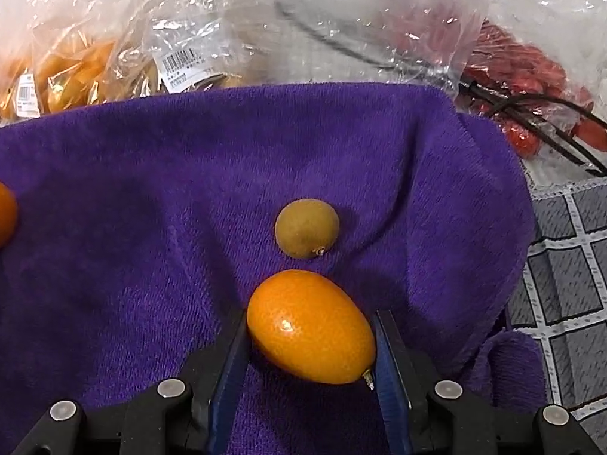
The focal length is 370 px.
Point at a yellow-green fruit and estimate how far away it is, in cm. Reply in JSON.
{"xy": [307, 229], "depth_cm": 13.8}
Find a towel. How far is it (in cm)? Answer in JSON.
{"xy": [124, 298], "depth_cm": 14.2}
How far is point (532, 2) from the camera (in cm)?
19.5
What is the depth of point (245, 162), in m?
0.178
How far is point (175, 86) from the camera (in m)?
0.197
